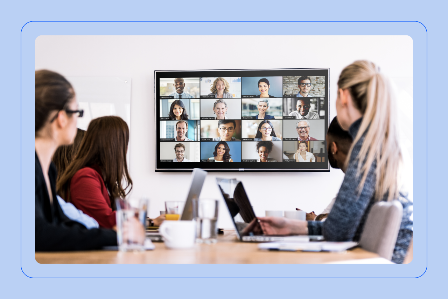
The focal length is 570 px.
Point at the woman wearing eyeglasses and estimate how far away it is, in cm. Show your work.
Location: (46, 144)
Endpoints: (44, 70), (73, 249)
Size in pixels = √((73 − 44)² + (249 − 70)²) = 181 px
Actual size ≈ 51.9 cm
Depth = focal length × actual size / size in pixels = 570 × 51.9 / 181 = 163.4 cm
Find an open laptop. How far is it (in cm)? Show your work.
Location: (249, 215)
Endpoints: (216, 182), (321, 239)
Size in pixels = √((321 − 216)² + (239 − 182)²) = 119 px
Actual size ≈ 39.0 cm
Depth = focal length × actual size / size in pixels = 570 × 39.0 / 119 = 186.8 cm
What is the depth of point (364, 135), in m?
1.660
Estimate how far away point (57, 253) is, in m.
1.509
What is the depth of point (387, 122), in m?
1.684
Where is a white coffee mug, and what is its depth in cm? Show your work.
Location: (178, 233)
Endpoints: (158, 230), (195, 236)
Size in pixels = √((195 − 158)² + (236 − 230)²) = 37 px
Actual size ≈ 10.3 cm
Depth = focal length × actual size / size in pixels = 570 × 10.3 / 37 = 158.7 cm
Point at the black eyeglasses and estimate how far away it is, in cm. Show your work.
Location: (69, 111)
Endpoints: (49, 121), (83, 110)
Size in pixels = √((83 − 49)² + (121 − 110)²) = 36 px
Actual size ≈ 10.6 cm
Depth = focal length × actual size / size in pixels = 570 × 10.6 / 36 = 167.8 cm
